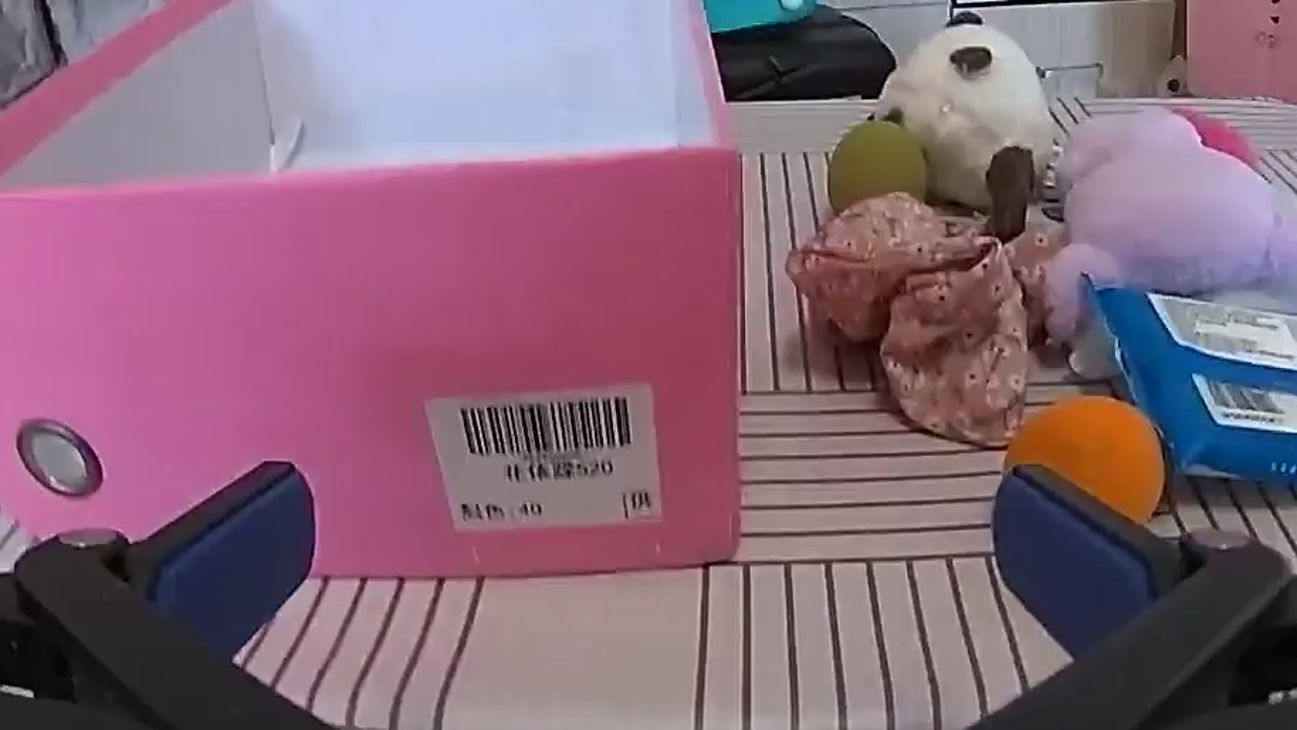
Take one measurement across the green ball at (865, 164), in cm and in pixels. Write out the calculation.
Real span ≈ 3.7 cm
Endpoints: (827, 172), (923, 154)
Span in the image = sqrt((923 - 827)^2 + (172 - 154)^2) = 98 px
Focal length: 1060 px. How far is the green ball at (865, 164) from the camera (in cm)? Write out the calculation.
Distance from the camera = focal length * real span / span in the image = 1060 * 3.7 / 98 = 40.0 cm
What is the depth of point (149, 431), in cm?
22.0
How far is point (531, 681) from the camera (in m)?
0.211
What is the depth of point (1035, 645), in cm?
20.9
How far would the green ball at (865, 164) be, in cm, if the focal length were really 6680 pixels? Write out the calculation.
Distance from the camera = focal length * real span / span in the image = 6680 * 3.7 / 98 = 252.2 cm
